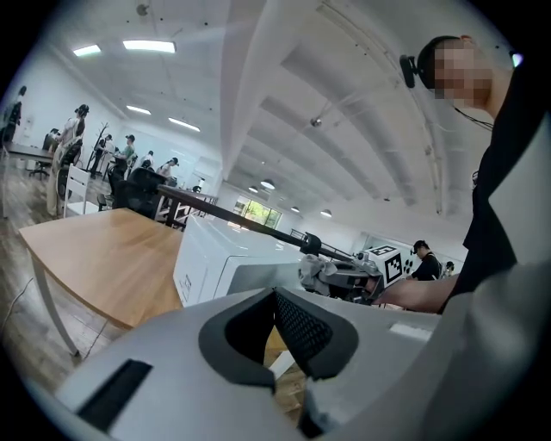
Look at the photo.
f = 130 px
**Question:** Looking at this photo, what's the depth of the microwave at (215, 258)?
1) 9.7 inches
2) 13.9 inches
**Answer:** 1)

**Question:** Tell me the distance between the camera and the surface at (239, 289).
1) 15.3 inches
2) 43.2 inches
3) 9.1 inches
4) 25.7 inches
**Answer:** 3)

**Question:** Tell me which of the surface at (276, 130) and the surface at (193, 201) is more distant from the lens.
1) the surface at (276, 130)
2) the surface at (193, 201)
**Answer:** 1)

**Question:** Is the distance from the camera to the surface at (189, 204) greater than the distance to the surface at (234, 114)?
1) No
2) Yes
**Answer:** 1)

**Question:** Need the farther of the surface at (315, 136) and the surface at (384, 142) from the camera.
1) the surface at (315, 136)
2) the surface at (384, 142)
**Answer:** 1)

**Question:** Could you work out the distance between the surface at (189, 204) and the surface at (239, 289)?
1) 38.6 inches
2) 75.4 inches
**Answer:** 1)

